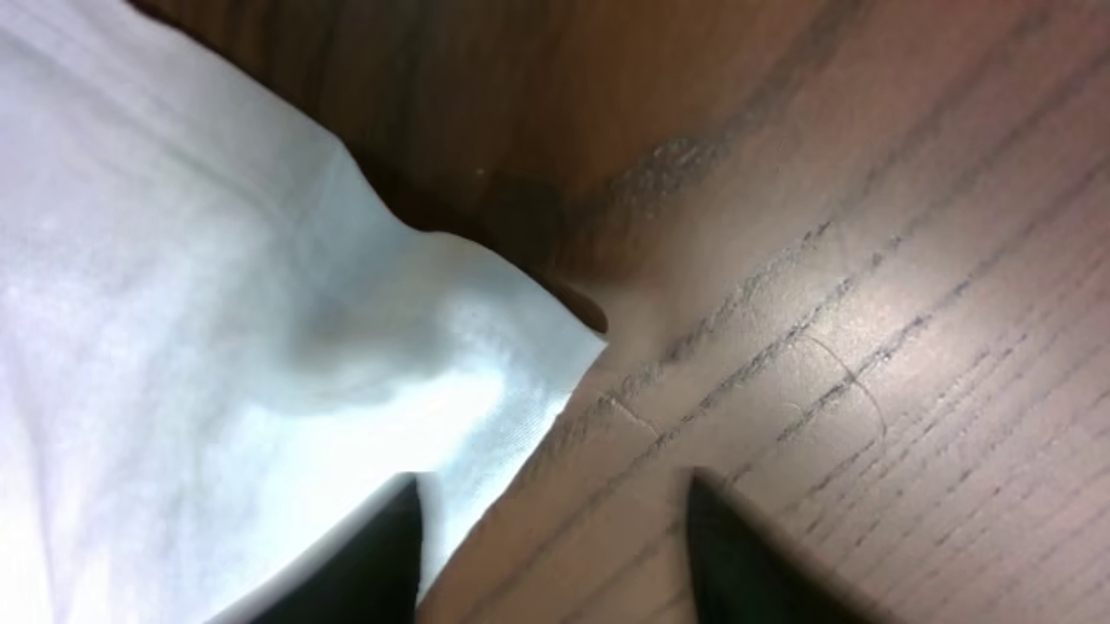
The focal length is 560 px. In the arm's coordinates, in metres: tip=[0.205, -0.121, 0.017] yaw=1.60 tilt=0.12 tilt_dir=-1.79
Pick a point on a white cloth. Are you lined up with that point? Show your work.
White cloth: at (271, 349)
Where the gripper would land: (565, 415)
Gap right in the picture ≈ -0.062 m
Gap up in the picture ≈ 0.016 m
Picture right, in the arm's axes = (cos(yaw), sin(yaw)) = (cos(1.60), sin(1.60)) = (-0.029, 1.000)
Picture up, in the arm's axes = (-sin(yaw), cos(yaw)) = (-1.000, -0.029)
Move = gap right × picture right + gap up × picture up = -0.062 × (-0.029, 1.000) + 0.016 × (-1.000, -0.029) = (-0.014, -0.062) m
Target = tip + move = (0.205, -0.121) + (-0.014, -0.062) = (0.191, -0.183) m
Length of the move = √((-0.014)² + (-0.062)²) = 0.064 m
Lined up (within 0.02 m)? 0.064 ≥ 0.02, so no
